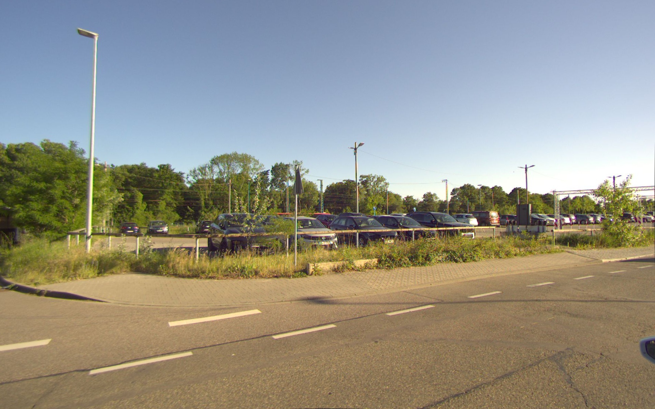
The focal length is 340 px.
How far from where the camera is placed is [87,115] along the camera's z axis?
1299 cm

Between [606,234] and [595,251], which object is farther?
[606,234]

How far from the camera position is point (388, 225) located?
14221 mm

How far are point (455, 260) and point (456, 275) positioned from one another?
227cm

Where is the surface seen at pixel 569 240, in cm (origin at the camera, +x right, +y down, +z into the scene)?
(1152, 156, 1616)

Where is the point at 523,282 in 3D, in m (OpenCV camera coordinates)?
(4.19, 1.57, 7.25)

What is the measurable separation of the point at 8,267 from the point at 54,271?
7.56ft

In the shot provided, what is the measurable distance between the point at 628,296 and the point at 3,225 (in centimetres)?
3074

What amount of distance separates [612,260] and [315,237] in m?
9.81

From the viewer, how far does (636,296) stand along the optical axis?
576 cm

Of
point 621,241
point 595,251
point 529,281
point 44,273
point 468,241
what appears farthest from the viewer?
point 621,241

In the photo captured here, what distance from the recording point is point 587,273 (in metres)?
8.31

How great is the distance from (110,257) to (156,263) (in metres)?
1.47

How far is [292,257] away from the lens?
9.21m

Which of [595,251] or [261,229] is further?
[595,251]

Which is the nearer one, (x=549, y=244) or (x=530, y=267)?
(x=530, y=267)

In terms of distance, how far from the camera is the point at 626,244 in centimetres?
1598

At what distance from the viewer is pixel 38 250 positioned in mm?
10673

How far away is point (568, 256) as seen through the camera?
1172 cm

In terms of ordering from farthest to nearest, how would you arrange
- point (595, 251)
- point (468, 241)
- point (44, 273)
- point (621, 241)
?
point (621, 241) > point (595, 251) > point (468, 241) > point (44, 273)

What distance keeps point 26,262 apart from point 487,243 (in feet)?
49.8

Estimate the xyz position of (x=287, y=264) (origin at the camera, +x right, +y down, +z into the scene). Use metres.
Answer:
(-1.13, 1.50, 9.04)

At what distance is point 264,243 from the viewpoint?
10.9 m
